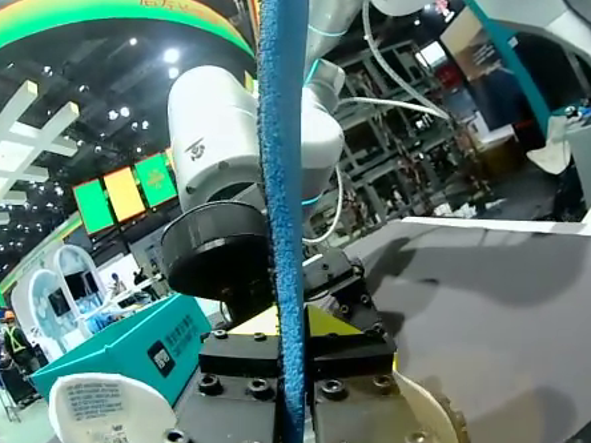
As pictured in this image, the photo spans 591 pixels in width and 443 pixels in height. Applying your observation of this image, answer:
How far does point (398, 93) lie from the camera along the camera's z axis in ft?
7.335

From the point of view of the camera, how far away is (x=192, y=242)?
0.140 m

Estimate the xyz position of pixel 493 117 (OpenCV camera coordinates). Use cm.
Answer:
(292.3, -150.0, 321.3)

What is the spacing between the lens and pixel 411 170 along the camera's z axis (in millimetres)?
2307

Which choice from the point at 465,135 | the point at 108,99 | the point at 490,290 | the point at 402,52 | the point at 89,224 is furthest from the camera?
the point at 89,224

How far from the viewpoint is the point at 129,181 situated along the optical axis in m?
6.089

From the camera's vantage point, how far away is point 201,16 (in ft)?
12.706

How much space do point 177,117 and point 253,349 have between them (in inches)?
9.84

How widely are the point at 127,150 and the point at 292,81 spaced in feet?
25.315

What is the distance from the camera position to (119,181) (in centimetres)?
598.4

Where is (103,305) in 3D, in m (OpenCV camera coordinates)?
(-3.778, 1.699, 4.424)

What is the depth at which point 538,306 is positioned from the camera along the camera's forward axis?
0.608 ft

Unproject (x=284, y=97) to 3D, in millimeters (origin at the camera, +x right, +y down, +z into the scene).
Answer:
(-3, -28, 59)

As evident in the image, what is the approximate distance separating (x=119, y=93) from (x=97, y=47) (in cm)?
142.3

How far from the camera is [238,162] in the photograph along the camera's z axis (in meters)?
0.219

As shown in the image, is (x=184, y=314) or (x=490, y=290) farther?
(x=184, y=314)

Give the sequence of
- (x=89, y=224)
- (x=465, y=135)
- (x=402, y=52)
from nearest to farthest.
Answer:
(x=402, y=52)
(x=465, y=135)
(x=89, y=224)

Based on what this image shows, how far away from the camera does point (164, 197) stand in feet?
20.483

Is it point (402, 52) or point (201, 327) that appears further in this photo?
point (402, 52)

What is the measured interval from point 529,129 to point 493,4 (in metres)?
3.445

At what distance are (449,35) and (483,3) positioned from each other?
486.1 centimetres

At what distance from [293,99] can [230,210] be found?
0.099 metres
